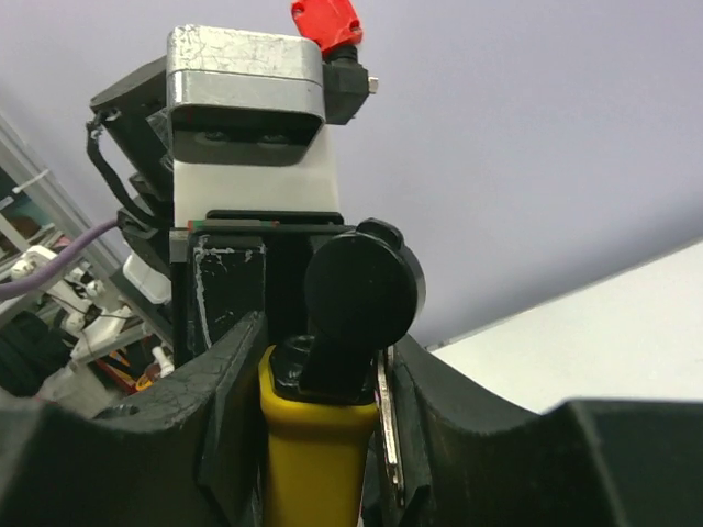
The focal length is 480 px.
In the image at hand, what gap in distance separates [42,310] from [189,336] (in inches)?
106.06

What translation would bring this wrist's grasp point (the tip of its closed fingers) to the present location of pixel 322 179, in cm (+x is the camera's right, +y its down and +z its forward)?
(0.1, -4.7, 1.7)

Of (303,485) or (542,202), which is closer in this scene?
(303,485)

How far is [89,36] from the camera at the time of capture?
54.1 cm

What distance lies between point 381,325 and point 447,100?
59.9 cm

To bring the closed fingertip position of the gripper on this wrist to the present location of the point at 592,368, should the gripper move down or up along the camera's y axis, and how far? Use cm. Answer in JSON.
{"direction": "down", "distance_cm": 12.2}

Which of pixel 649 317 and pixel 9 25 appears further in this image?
pixel 649 317

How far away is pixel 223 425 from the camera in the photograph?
0.084 metres

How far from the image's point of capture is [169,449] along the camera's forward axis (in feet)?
0.180

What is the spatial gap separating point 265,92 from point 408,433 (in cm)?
9.0

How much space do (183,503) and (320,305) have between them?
0.146 feet

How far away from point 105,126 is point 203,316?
10.9cm

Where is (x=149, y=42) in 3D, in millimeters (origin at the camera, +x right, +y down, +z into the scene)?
(-239, -263, 549)

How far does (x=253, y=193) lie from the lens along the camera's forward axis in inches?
6.28

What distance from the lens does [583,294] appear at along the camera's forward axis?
758 mm

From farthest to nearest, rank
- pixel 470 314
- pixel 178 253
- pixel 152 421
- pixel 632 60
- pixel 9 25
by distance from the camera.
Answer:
1. pixel 470 314
2. pixel 632 60
3. pixel 9 25
4. pixel 178 253
5. pixel 152 421

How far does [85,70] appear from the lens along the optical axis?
55.9 centimetres

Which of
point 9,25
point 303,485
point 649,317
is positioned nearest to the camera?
point 303,485

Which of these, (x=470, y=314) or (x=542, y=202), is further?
(x=470, y=314)

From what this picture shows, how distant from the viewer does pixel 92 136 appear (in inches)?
7.91

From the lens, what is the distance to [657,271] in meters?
0.727

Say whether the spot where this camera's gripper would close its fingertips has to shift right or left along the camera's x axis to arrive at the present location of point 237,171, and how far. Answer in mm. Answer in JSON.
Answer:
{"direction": "left", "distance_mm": 27}

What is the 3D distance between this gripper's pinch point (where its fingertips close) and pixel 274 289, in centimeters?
1.9

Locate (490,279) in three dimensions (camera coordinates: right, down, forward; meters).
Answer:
(0.227, 0.026, 0.795)

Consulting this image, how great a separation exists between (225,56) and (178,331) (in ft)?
0.330

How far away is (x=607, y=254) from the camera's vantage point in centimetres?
78.7

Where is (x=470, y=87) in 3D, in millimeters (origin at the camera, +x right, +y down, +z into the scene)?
(155, -231, 631)
